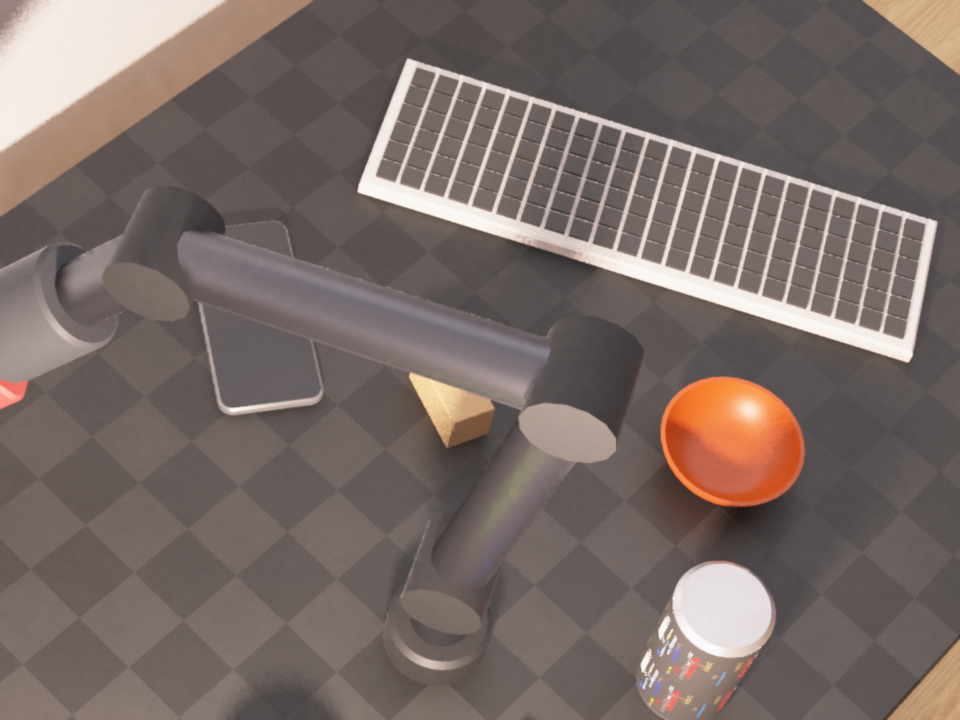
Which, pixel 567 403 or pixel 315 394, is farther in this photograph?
pixel 315 394

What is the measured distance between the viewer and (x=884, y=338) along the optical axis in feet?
5.153

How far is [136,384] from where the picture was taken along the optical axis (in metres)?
1.475

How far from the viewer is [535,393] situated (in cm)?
108.3

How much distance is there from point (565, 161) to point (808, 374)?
247 mm

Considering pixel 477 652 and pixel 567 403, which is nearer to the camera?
pixel 567 403

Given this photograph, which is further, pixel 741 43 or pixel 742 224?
pixel 741 43

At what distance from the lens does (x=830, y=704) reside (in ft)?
4.670

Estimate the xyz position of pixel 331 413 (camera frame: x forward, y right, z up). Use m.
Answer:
(1.485, -0.105, -0.038)

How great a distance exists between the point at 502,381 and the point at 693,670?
1.036ft

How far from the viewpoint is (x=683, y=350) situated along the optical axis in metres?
1.556

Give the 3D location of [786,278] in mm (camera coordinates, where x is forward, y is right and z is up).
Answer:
(1583, 231, 62)

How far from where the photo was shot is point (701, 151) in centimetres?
163.9

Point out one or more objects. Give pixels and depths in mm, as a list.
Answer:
- keyboard (653, 209): 1602 mm
- can (705, 641): 1299 mm

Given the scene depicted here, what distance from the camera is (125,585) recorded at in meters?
1.394

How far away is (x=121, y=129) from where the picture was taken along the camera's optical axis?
1.724 m

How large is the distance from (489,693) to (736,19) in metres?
0.643

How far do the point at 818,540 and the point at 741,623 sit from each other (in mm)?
199
